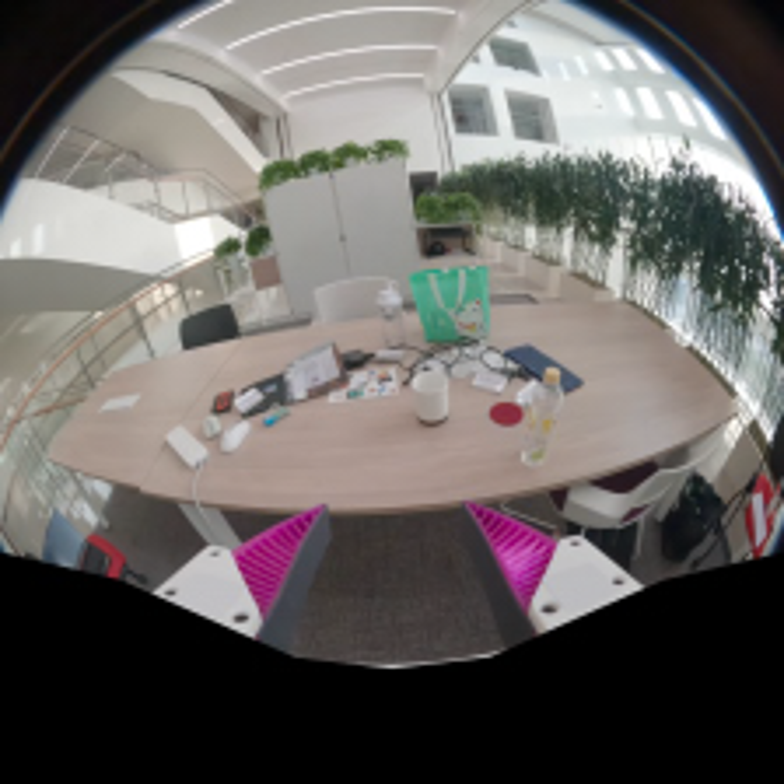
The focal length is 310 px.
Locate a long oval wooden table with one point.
<211, 393>
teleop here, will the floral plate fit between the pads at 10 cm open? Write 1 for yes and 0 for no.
floral plate not found
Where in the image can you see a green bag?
<449, 306>
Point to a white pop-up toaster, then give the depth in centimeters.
not found
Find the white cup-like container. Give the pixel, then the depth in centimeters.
<435, 397>, 71 cm
